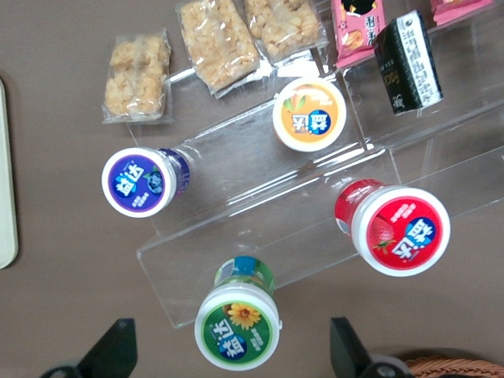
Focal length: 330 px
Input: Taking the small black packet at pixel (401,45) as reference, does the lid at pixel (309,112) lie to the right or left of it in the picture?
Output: left
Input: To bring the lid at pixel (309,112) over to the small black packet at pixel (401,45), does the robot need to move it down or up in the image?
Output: up
